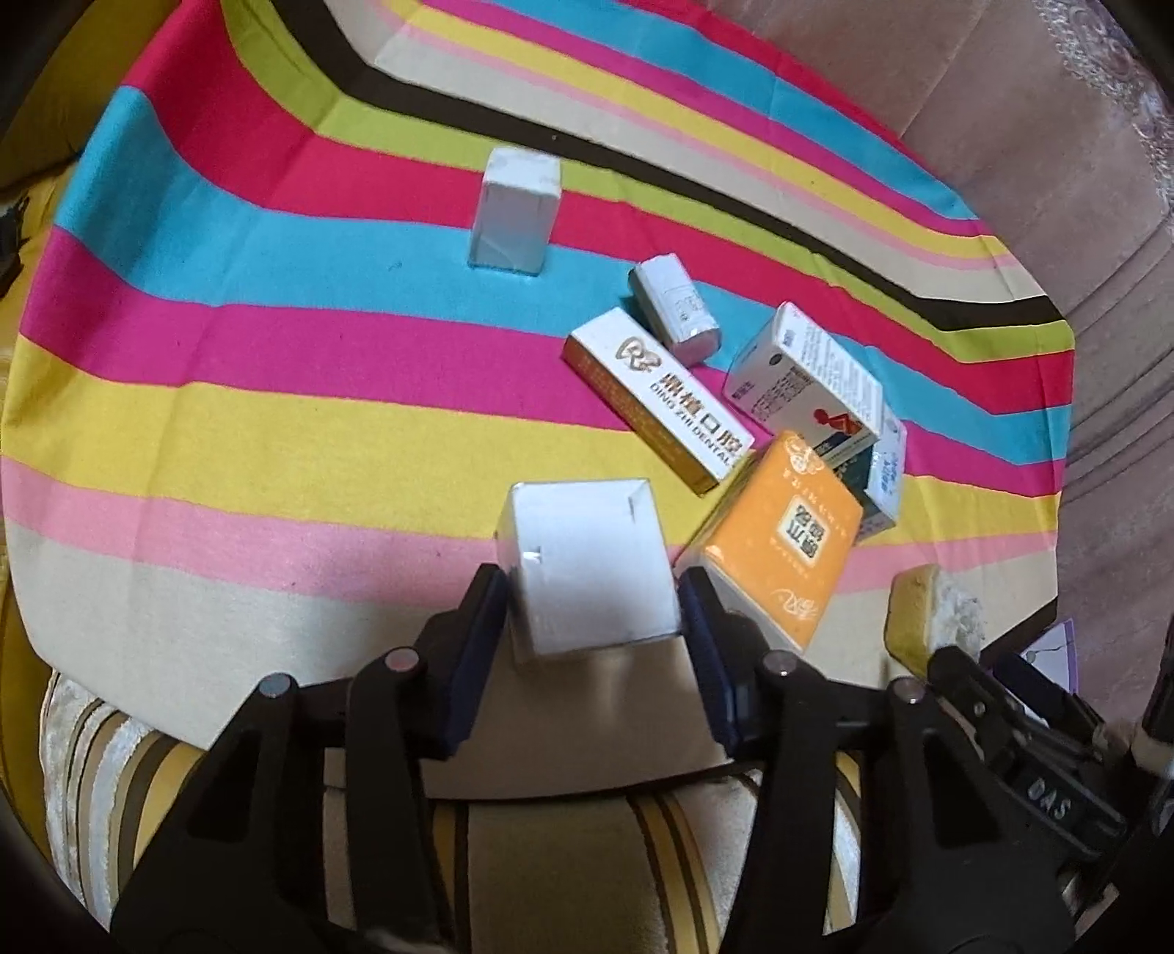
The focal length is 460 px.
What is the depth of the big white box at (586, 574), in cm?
11.7
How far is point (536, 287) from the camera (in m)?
0.193
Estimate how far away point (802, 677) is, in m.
0.070
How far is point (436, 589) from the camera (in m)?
0.124
